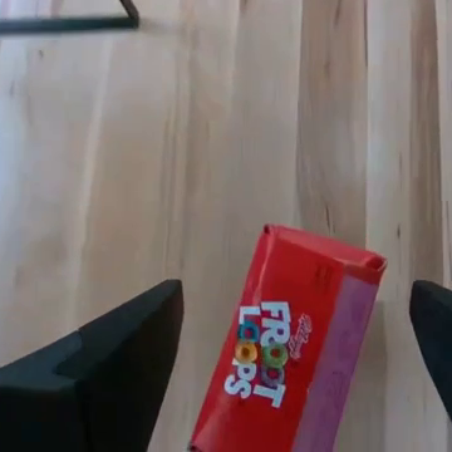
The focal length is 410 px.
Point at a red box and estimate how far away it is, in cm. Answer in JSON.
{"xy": [271, 408], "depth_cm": 11.1}
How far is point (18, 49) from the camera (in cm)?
29.7
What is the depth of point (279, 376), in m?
0.112
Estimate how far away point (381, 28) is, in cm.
26.8
